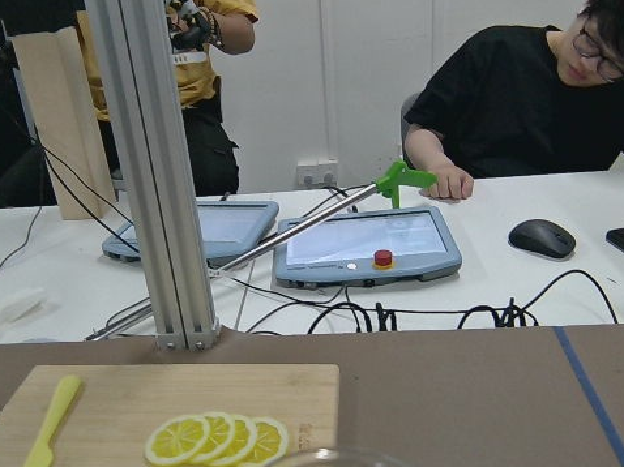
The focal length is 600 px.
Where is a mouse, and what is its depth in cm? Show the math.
Pixel: (545, 238)
Endpoints: (538, 254), (547, 221)
Size in the image = √((547 - 538)² + (254 - 221)²) = 34 px
Actual size ≈ 5.9 cm
Depth = focal length × actual size / size in the image = 600 × 5.9 / 34 = 104.1 cm
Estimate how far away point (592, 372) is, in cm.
58.1
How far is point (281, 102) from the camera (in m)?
2.458
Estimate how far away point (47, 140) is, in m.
1.249
